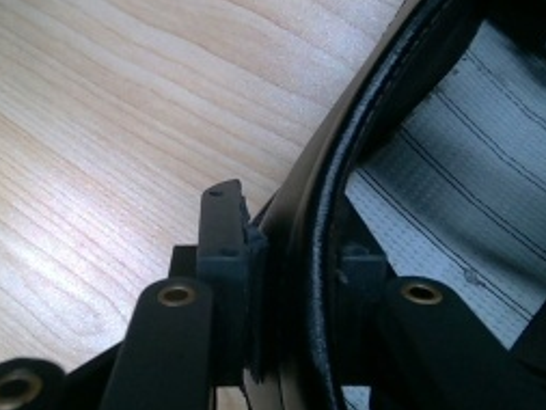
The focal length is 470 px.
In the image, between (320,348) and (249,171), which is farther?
(249,171)

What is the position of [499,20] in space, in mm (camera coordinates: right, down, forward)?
(70, -58, 150)

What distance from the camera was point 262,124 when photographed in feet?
0.51

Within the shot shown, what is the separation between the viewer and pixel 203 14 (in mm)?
157

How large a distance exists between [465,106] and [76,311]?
0.14 metres

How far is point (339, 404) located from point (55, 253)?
120 mm

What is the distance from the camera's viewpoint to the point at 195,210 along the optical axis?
15.5 cm

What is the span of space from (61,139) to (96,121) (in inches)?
0.53

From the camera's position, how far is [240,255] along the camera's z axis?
7.6cm

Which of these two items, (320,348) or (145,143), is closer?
(320,348)

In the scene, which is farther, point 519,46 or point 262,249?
point 519,46

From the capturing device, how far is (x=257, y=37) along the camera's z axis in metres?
0.16

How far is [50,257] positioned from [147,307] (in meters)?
0.10

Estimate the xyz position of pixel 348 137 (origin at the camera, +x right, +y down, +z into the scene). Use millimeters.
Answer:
(11, -10, 73)

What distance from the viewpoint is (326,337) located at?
0.226 ft

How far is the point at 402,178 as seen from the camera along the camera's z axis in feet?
0.50

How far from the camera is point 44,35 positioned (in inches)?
6.09
